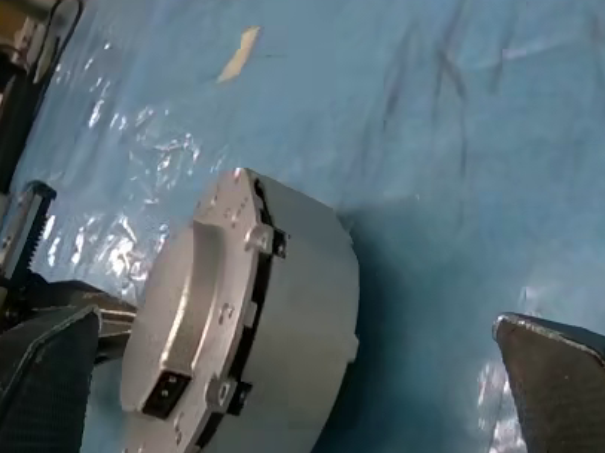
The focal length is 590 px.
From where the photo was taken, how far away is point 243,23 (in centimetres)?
32.2

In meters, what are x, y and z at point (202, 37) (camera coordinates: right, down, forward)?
(-0.062, -0.117, 0.368)

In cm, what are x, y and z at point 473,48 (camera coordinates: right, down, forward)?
(4.6, -4.8, 16.9)

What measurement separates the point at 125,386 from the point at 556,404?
11.2 cm

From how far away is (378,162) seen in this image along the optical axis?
0.182m

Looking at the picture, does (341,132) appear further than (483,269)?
Yes

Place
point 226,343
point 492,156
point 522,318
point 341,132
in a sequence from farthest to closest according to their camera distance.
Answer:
point 341,132 > point 492,156 > point 226,343 > point 522,318

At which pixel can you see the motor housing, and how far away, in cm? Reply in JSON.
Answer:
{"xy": [278, 345], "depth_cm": 12.6}

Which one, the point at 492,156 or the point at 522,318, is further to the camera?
the point at 492,156

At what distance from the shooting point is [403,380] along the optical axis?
0.140 metres

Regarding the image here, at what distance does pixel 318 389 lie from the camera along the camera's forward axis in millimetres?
130

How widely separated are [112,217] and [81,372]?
1.010ft

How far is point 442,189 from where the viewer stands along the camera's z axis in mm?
156

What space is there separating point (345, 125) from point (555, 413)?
0.440ft

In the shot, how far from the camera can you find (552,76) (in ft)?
0.471

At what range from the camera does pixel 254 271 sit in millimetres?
123

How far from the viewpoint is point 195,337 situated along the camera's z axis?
136mm

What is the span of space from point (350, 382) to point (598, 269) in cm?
6.5
